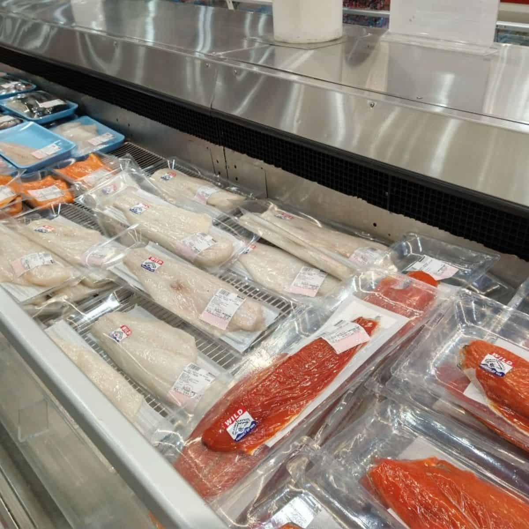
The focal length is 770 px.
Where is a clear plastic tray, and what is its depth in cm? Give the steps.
Position in the image: (441, 259)
Edge pixels: (389, 250), (490, 267)
Apparent size = sqrt((490 - 389)**2 + (267 - 250)**2) = 102 px
Real size ~ 20.2 cm
Depth = focal length * real size / apparent size = 770 * 20.2 / 102 = 152.5 cm
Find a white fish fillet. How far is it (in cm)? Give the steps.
Position in the image: (191, 293)
Edge pixels: (124, 260), (264, 328)
Apparent size = sqrt((264 - 124)**2 + (328 - 260)**2) = 156 px
Real size ~ 31.6 cm
Depth = focal length * real size / apparent size = 770 * 31.6 / 156 = 156.0 cm
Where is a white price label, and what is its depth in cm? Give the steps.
Position in the image: (434, 267)
Edge pixels: (410, 264), (457, 272)
Apparent size = sqrt((457 - 410)**2 + (272 - 264)**2) = 48 px
Real size ~ 9.4 cm
Depth = focal length * real size / apparent size = 770 * 9.4 / 48 = 150.8 cm
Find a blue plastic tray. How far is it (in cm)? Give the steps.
Position in the image: (100, 133)
Edge pixels: (50, 129), (124, 140)
Apparent size = sqrt((124 - 50)**2 + (140 - 129)**2) = 75 px
Real size ~ 21.6 cm
Depth = focal length * real size / apparent size = 770 * 21.6 / 75 = 221.8 cm
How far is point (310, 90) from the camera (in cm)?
155.5
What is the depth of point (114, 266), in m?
1.661
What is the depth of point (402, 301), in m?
1.415
